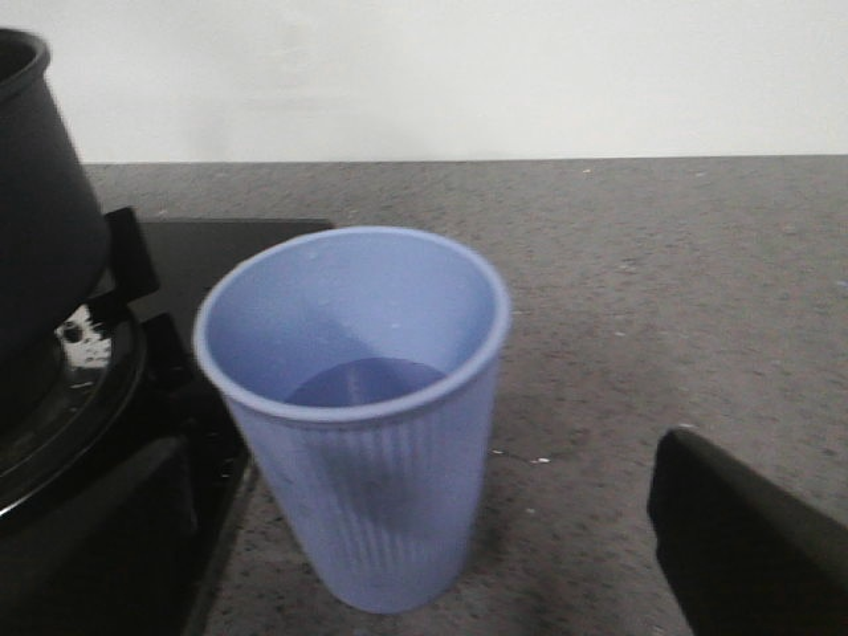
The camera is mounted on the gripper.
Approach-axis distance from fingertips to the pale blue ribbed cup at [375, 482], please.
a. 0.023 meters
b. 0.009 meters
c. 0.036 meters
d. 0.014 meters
c
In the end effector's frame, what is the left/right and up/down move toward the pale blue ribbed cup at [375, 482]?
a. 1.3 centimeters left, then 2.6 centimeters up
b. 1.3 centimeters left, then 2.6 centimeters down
b
